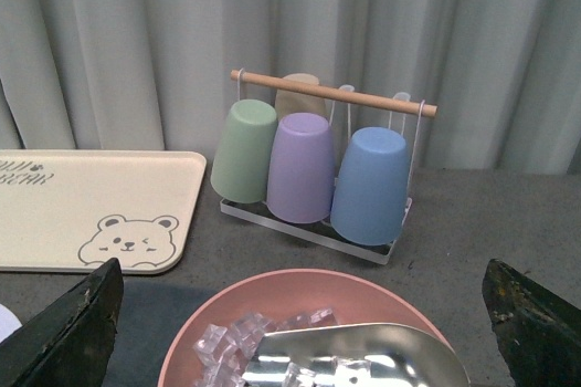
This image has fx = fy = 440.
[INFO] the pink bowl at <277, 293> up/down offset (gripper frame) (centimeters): down 19.9
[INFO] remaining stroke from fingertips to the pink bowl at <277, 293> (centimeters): 18.8
